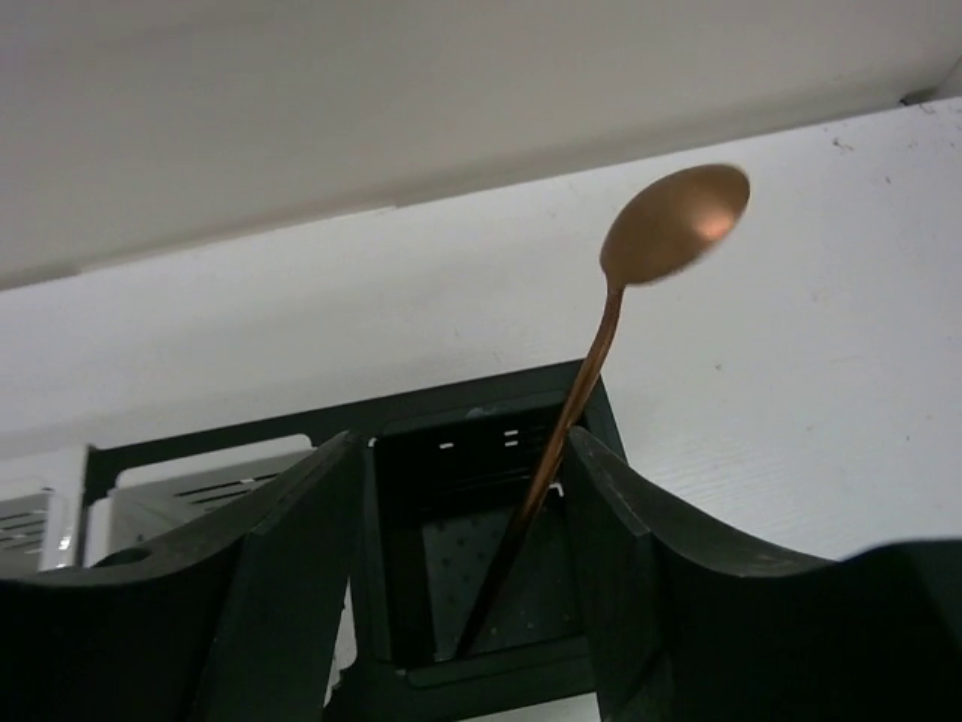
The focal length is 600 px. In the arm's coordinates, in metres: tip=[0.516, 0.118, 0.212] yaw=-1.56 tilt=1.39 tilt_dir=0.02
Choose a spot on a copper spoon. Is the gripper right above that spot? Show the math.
Copper spoon: pixel (672, 224)
Where the gripper would land: (493, 565)
Offset right in the picture ≈ 0.058 m
Offset up in the picture ≈ 0.055 m
Picture right, in the arm's axes = (cos(yaw), sin(yaw)) = (cos(-1.56), sin(-1.56)) = (0.011, -1.000)
Picture up, in the arm's axes = (-sin(yaw), cos(yaw)) = (1.000, 0.011)
Move = offset right × picture right + offset up × picture up = 0.058 × (0.011, -1.000) + 0.055 × (1.000, 0.011) = (0.056, -0.057) m
Target = tip + move = (0.516, 0.118) + (0.056, -0.057) = (0.572, 0.061) m
Distance to move = √(0.056² + (-0.057)²) = 0.080 m
Lined up (within 0.02 m)? 0.080 ≥ 0.02, so no
